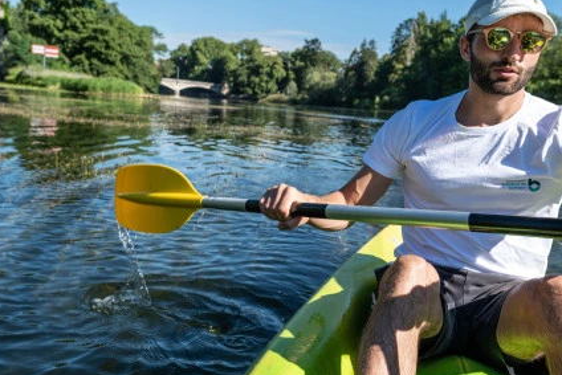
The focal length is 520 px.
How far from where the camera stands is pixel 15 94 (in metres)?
36.2

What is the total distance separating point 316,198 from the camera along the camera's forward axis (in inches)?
108

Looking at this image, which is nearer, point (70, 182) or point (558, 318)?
point (558, 318)

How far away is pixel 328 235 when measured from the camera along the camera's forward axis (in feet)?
24.0

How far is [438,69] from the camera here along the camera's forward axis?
6569cm

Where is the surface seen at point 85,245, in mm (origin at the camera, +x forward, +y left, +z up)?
(5984, 2191, -651)

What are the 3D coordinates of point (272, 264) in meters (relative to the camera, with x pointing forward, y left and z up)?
(5.85, 0.09, -0.85)

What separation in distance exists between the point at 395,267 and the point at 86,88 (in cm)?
5026

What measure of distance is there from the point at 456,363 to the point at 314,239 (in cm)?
457

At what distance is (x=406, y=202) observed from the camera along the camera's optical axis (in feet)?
9.38

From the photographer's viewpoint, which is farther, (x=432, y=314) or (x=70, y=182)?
(x=70, y=182)

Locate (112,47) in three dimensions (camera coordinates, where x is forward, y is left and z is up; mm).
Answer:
(58992, 19013, 15864)

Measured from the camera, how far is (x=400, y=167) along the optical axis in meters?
2.83

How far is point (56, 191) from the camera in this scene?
8.36 meters

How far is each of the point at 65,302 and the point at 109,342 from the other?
0.85 metres

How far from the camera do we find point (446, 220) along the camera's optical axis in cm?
212

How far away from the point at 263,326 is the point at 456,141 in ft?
8.13

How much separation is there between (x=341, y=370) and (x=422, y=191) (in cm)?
97

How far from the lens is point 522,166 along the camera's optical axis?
2.40m

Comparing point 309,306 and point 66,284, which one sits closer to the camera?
point 309,306

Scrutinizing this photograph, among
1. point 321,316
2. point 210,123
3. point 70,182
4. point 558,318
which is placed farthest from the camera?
point 210,123

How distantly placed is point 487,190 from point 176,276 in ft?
11.8

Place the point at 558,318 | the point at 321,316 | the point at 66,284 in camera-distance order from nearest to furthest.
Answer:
the point at 558,318 < the point at 321,316 < the point at 66,284
